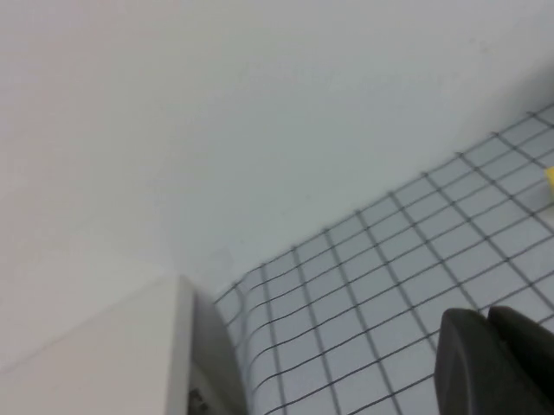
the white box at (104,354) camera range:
69.1 cm.
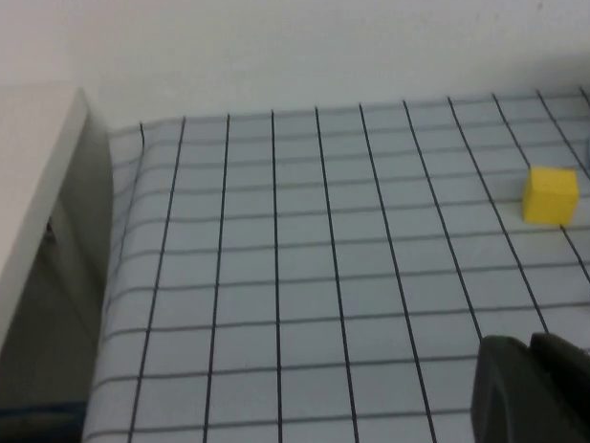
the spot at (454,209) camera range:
56.5 cm.
